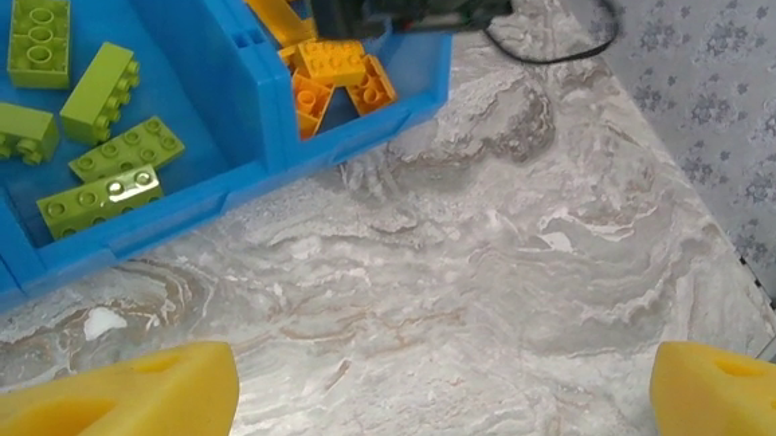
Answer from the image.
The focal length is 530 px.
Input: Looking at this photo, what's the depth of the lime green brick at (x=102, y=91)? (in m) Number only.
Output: 0.339
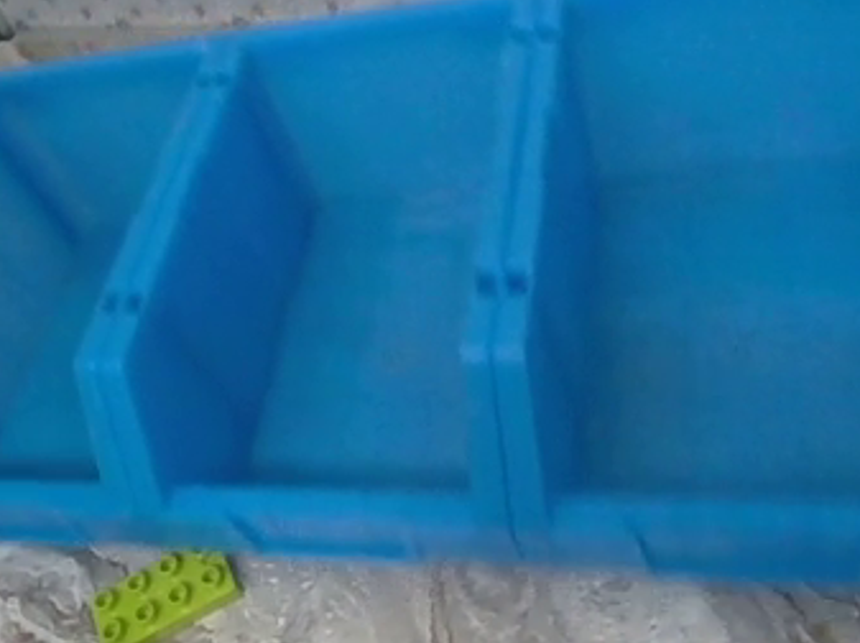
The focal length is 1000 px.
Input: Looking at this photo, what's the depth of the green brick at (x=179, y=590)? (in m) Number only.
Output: 0.428
